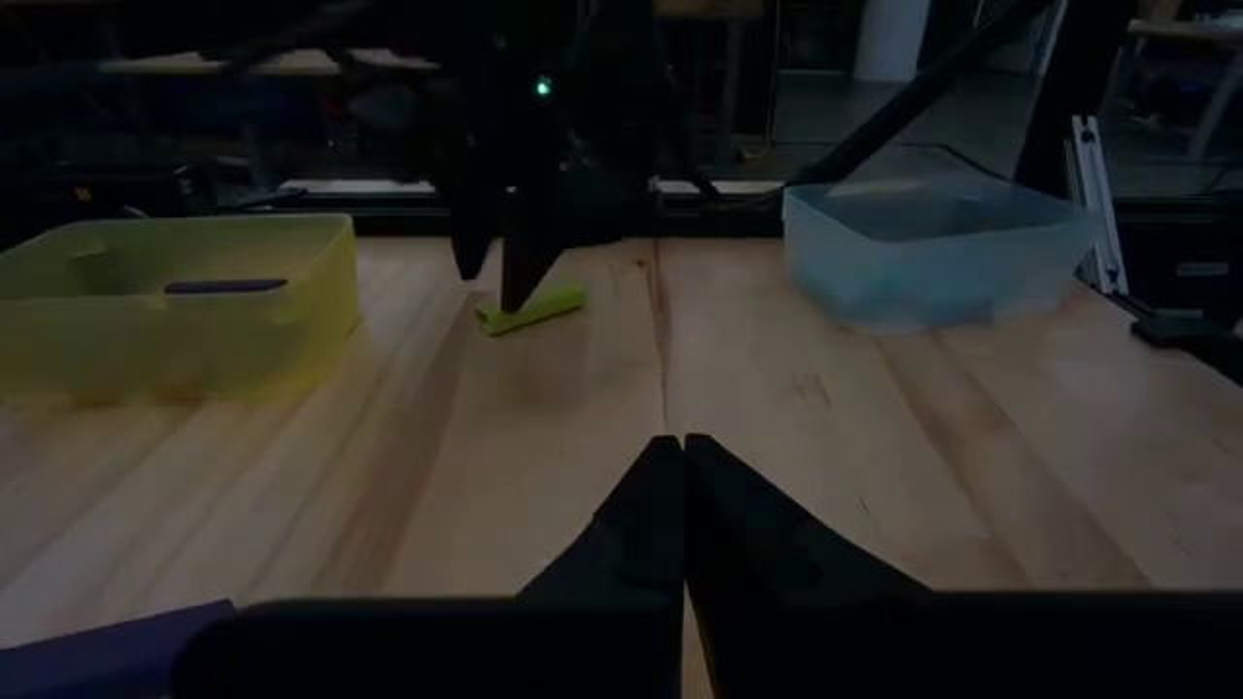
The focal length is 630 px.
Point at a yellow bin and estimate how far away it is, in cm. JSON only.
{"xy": [166, 309], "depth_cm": 31.1}
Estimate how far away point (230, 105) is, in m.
2.98
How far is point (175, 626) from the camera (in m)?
0.21
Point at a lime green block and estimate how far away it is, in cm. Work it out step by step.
Pixel: (558, 299)
Edges: (480, 322), (585, 294)
Size in the image = √((585 − 480)² + (322 − 294)²) = 109 px
Real size ≈ 7.7 cm
Distance from the camera = focal length × real size ÷ size in the image = 630 × 7.7 ÷ 109 = 44.5 cm
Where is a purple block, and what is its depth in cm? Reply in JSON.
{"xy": [109, 661], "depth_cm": 20.1}
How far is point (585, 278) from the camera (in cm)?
48.5
